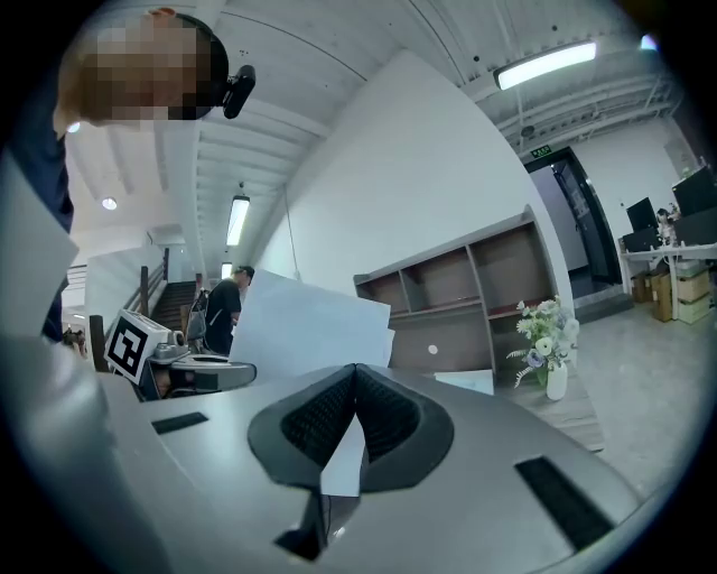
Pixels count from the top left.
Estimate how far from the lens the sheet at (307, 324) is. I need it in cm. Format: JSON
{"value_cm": 22.4}

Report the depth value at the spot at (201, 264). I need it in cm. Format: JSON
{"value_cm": 320.2}

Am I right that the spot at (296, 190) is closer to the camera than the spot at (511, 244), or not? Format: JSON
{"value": false}

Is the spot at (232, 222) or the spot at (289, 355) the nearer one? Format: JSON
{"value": "spot at (289, 355)"}

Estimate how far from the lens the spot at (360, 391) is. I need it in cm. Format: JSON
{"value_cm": 9.7}

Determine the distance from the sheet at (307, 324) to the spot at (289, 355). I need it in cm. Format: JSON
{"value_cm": 4.9}

